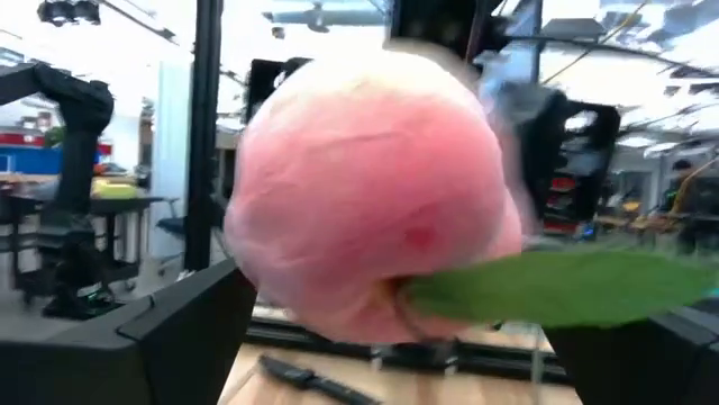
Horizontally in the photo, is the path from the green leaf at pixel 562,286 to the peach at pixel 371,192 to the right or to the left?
left
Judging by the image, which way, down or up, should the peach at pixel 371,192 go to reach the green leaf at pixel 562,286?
down
